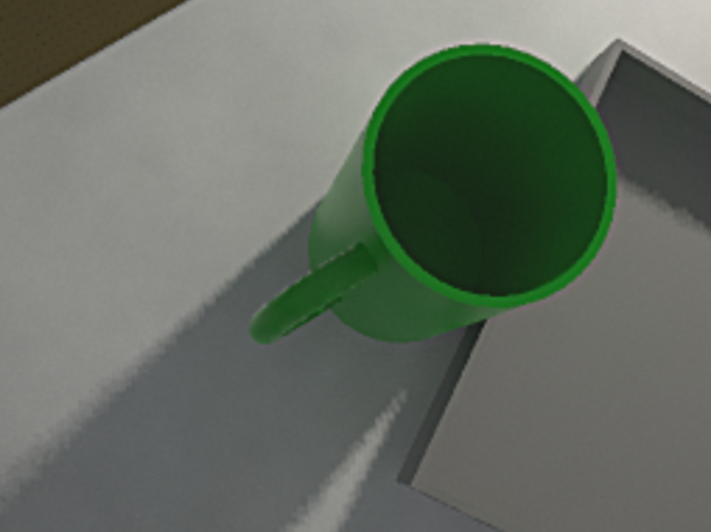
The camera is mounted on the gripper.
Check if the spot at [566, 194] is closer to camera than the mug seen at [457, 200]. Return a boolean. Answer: true
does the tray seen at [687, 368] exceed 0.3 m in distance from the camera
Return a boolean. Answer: true
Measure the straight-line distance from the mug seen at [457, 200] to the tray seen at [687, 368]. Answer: 0.120 m
